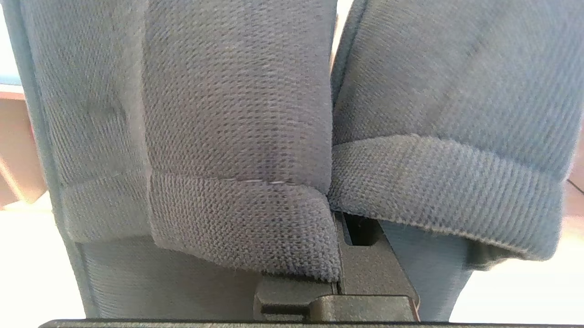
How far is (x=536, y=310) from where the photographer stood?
2.674 feet

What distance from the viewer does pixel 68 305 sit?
68.7 centimetres

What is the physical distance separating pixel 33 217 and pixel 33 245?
0.272ft

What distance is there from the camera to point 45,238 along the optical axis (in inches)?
31.91

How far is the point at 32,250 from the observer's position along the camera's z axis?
0.779 m

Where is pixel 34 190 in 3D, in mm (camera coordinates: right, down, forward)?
(-723, 72, 809)

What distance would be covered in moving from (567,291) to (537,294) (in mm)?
103

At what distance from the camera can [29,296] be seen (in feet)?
2.266

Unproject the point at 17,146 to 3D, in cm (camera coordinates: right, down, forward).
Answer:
(-70.8, -4.4, 74.3)

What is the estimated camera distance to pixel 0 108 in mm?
692

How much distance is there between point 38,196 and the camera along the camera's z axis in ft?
2.691

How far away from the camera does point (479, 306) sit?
2.662ft
